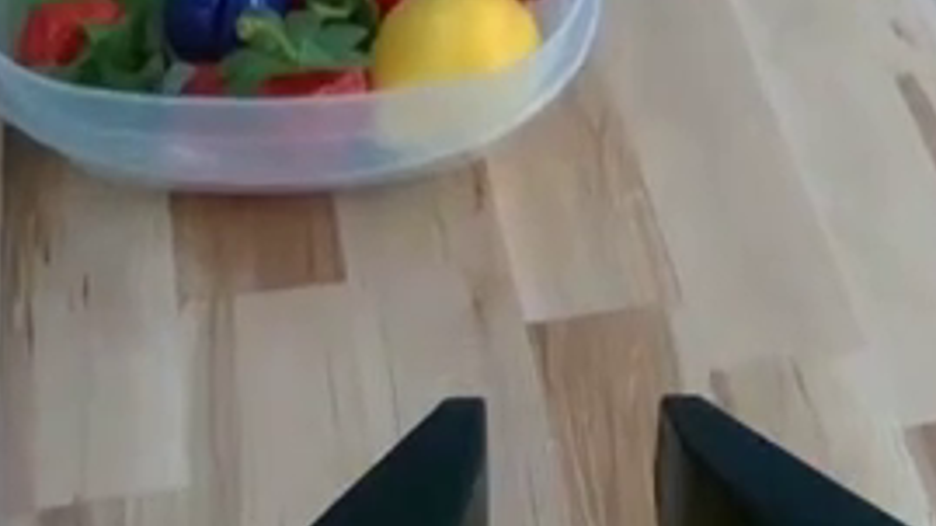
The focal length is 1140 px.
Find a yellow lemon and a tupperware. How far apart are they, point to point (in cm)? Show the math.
Yellow lemon: pixel (454, 33), depth ~ 28.5 cm
Tupperware: pixel (161, 141), depth ~ 25.8 cm
Offset in the image plane ~ 7.2 cm
Depth offset = 28.5 - 25.8 = 2.7 cm
Straight-line distance = sqrt(offset in the image plane**2 + depth offset**2) = sqrt(7.2**2 + 2.7**2) = 7.7 cm
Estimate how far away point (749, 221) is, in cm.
32.2
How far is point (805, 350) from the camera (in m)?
0.302
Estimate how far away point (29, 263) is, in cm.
29.1
